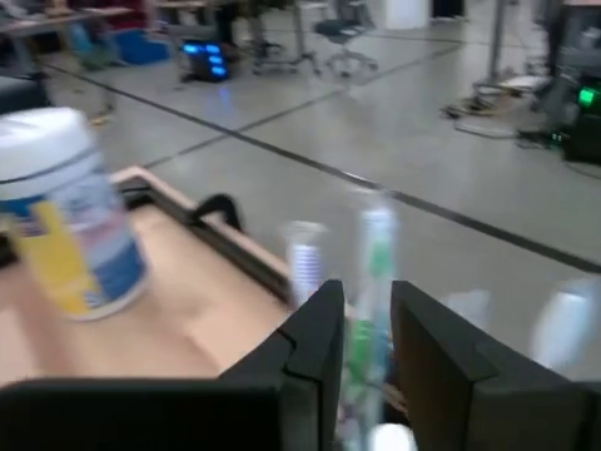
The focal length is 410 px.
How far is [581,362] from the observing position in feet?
4.061

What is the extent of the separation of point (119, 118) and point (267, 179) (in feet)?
7.304

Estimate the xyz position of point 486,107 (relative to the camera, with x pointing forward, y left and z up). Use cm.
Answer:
(305.4, -144.3, 91.8)

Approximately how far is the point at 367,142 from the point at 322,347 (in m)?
2.910

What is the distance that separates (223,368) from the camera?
389mm

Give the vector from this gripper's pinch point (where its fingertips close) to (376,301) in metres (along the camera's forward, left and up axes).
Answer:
(0.133, -0.028, -0.027)

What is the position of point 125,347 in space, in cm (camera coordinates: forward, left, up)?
(42.8, 17.9, -12.6)

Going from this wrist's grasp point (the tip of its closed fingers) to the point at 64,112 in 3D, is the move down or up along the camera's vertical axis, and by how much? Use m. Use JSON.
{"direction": "up", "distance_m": 0.130}

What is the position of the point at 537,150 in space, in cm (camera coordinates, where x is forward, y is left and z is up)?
(244.1, -148.7, 46.7)

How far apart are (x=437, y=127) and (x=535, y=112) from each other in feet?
2.448

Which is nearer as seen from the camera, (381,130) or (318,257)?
(318,257)

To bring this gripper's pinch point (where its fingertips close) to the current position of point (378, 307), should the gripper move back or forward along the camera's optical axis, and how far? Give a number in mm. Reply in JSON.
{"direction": "forward", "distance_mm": 136}

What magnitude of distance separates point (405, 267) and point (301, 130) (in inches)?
70.74

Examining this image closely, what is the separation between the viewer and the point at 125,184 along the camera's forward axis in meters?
0.711

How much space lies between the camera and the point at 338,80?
417.4 cm

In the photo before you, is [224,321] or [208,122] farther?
[208,122]

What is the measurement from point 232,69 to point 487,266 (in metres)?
4.294

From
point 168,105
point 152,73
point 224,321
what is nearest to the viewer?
point 224,321

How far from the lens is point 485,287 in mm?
1563

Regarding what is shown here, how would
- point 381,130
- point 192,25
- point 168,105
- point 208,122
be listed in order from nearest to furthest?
point 381,130 < point 208,122 < point 168,105 < point 192,25

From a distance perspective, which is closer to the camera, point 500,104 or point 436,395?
point 436,395

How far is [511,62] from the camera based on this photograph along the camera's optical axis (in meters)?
3.384

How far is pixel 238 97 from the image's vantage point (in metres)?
4.142

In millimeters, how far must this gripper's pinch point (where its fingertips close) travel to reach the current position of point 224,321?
356

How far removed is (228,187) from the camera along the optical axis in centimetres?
256.4

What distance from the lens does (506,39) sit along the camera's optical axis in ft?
10.882

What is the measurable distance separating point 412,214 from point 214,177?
133.3 cm
